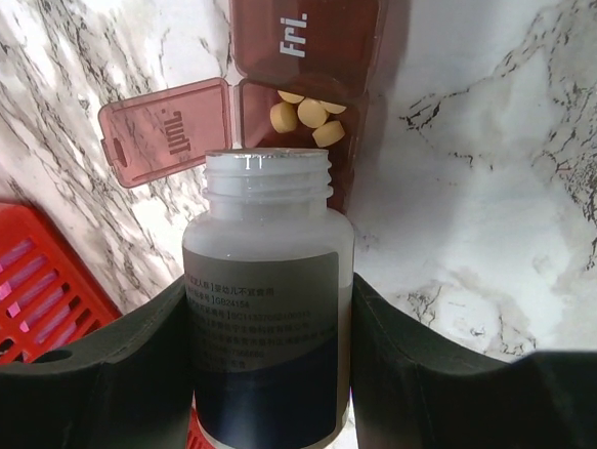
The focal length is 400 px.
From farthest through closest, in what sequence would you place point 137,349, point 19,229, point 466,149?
point 19,229, point 466,149, point 137,349

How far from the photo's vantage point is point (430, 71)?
0.117m

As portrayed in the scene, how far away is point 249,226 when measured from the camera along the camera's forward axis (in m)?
0.100

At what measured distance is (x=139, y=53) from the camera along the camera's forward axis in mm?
153

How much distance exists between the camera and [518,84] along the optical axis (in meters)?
0.110

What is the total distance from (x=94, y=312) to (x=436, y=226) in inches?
10.56

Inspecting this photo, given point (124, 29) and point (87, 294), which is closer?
point (124, 29)

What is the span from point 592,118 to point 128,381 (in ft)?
0.430

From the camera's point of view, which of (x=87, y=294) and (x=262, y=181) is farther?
(x=87, y=294)

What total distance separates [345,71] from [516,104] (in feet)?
0.167

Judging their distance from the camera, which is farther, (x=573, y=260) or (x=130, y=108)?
(x=573, y=260)

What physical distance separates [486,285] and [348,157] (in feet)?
0.263

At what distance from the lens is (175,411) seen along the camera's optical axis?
107 mm

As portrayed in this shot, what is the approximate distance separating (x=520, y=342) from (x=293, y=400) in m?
0.120

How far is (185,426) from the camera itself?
116 mm

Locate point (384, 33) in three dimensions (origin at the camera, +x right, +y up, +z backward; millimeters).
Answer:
(25, 55, -115)

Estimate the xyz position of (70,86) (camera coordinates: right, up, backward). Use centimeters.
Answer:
(-10.4, 6.3, -18.0)

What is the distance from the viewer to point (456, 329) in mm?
186

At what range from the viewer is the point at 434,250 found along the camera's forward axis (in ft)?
0.525

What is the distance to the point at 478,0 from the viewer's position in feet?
0.333

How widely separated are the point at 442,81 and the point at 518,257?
7.2cm

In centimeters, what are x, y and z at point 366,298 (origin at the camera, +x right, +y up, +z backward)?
(1.8, -2.0, -11.0)

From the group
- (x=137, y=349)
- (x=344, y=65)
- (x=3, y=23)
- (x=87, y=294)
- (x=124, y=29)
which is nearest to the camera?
(x=137, y=349)
